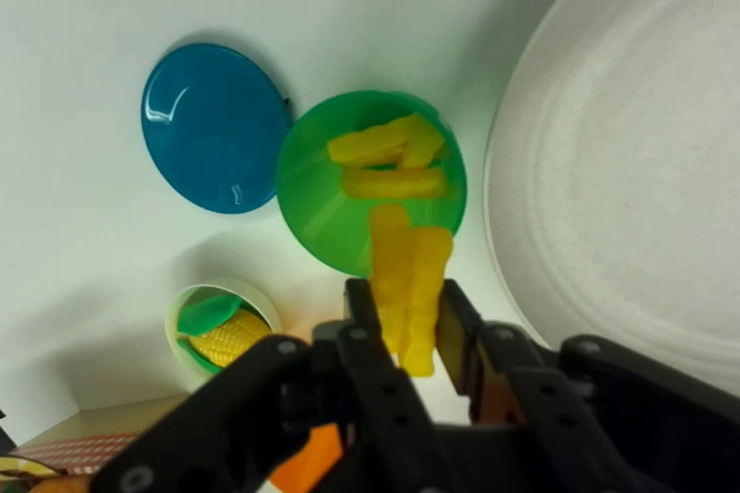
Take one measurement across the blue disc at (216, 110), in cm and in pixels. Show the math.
Physical size ≈ 9.4 cm
Edges: (193, 203), (232, 49)
Apparent size = √((232 - 193)² + (203 - 49)²) = 159 px
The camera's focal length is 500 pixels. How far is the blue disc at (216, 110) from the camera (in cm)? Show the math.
Distance from the camera = focal length × physical size / apparent size = 500 × 9.4 / 159 = 29.6 cm
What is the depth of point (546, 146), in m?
0.229
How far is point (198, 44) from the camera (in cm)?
26.4
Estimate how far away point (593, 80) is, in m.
0.215
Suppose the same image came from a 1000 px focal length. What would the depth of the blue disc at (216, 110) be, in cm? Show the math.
Distance from the camera = focal length × physical size / apparent size = 1000 × 9.4 / 159 = 59.1 cm
